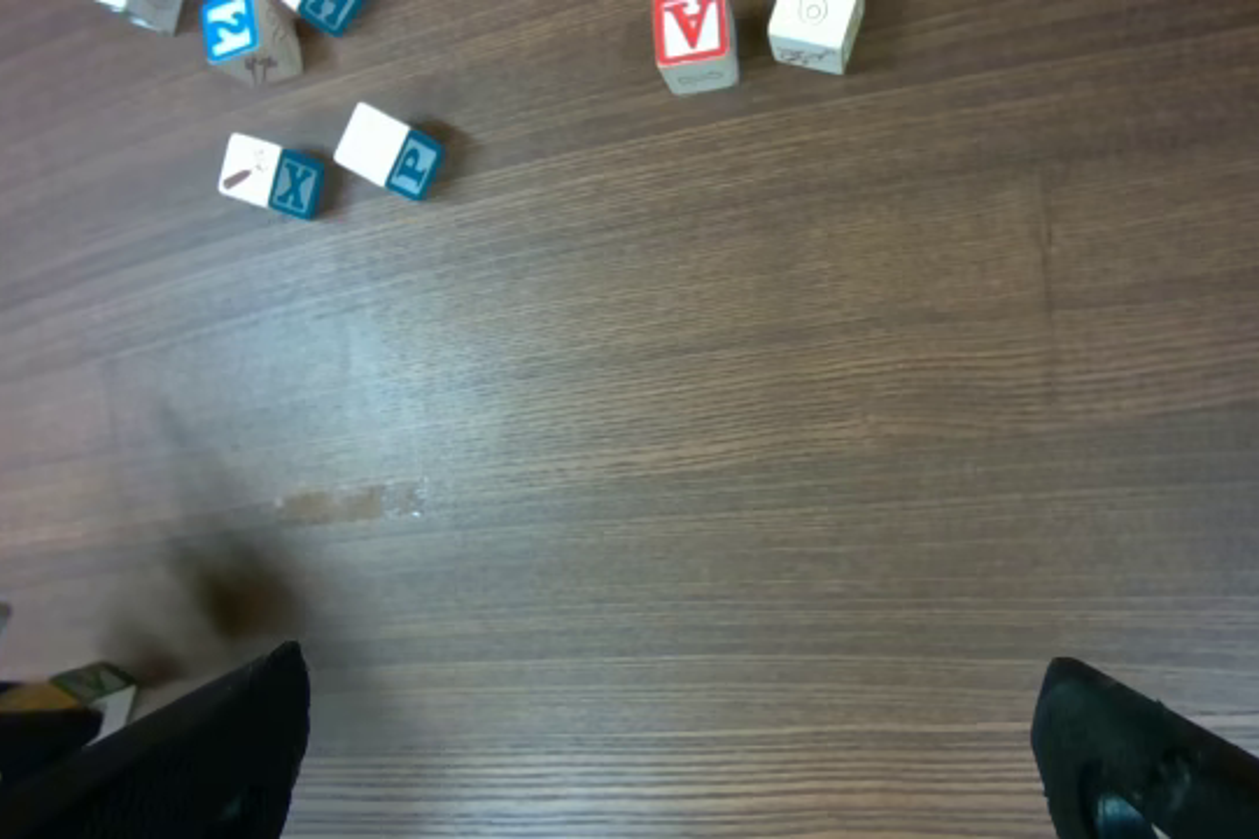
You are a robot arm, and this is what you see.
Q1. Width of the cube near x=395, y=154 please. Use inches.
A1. about 1.2 in

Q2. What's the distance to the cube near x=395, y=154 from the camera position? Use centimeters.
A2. about 33.9 cm

